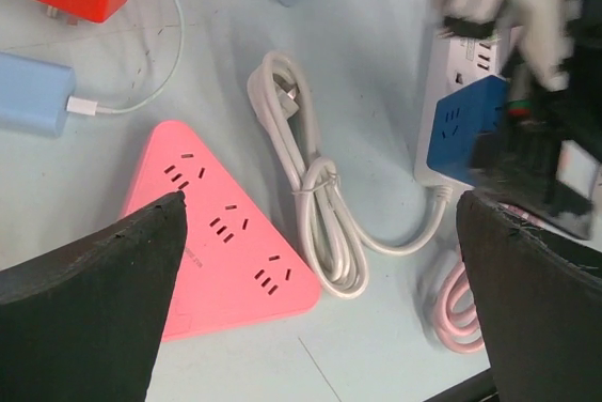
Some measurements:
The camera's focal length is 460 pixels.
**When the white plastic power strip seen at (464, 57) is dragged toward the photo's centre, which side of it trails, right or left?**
right

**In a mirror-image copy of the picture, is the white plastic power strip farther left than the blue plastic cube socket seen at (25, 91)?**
yes

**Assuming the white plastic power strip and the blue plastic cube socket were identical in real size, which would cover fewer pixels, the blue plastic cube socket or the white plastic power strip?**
the white plastic power strip

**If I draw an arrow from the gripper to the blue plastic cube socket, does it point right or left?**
left

